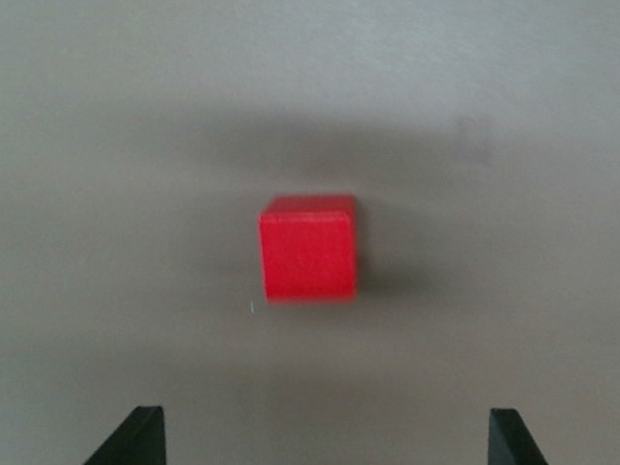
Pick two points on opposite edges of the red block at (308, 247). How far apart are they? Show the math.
Real size ≈ 4.9 cm
Edge pixels: (262, 249), (355, 246)
Size in the image = √((355 - 262)² + (249 - 246)²) = 93 px
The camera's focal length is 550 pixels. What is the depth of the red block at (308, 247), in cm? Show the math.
Distance = focal length × real size / size in the image = 550 × 4.9 / 93 = 29.0 cm
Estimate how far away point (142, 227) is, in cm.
34.3
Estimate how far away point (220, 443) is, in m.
0.383
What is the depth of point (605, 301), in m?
0.346
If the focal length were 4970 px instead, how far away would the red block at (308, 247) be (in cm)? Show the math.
Distance = focal length × real size / size in the image = 4970 × 4.9 / 93 = 261.9 cm
